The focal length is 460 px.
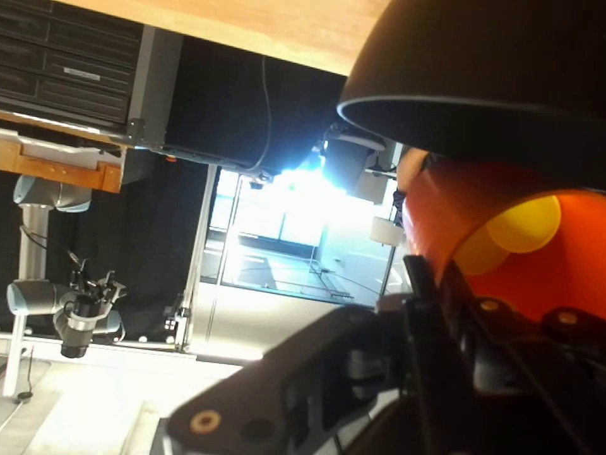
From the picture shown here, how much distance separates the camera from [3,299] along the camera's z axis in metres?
2.431

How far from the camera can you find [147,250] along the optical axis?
2487 mm

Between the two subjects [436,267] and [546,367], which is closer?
[546,367]

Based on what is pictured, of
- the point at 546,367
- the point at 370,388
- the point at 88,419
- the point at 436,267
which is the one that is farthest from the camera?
the point at 88,419

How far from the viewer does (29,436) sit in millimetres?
3648

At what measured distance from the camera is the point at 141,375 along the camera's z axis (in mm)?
4729

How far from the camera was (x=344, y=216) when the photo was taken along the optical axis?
17.981ft

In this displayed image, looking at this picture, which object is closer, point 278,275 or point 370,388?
point 370,388

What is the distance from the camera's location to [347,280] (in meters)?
5.570

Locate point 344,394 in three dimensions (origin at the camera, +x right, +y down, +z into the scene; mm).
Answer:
(11, 45, 123)

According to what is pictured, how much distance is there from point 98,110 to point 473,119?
127.6 cm

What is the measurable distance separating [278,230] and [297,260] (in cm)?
49.9

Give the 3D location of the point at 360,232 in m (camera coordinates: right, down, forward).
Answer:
(0.687, 0.063, 5.432)

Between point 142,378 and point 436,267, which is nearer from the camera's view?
point 436,267

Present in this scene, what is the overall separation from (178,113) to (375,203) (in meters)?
3.340

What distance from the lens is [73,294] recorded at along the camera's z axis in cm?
147.7

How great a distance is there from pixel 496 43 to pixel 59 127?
1.446 metres

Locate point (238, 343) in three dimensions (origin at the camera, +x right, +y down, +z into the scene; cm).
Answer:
(-67.2, 123.4, 499.9)

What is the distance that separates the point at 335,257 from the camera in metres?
5.668

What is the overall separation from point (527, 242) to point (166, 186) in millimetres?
2368

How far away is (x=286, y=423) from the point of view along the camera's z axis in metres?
0.088

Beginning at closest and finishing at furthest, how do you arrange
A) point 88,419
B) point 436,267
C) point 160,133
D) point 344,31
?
point 436,267 → point 344,31 → point 160,133 → point 88,419

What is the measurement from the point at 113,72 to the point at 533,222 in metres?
1.304
